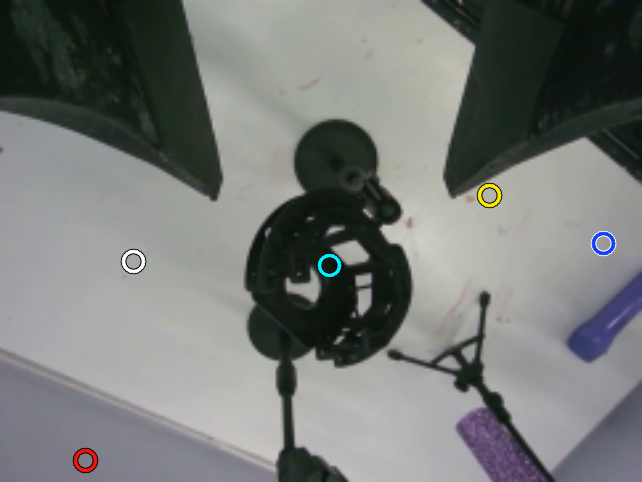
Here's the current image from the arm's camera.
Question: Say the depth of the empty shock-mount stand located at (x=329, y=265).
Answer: 27.4cm

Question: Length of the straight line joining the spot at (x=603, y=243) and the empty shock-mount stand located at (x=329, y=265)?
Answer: 54.2cm

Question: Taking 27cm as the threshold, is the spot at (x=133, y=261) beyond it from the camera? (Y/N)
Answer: Y

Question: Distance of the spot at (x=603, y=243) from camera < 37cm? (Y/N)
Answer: N

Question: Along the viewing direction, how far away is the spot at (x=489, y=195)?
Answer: 56.0cm

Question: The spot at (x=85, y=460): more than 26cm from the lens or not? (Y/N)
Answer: Y

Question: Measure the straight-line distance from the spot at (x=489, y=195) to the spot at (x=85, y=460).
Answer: 67.1cm

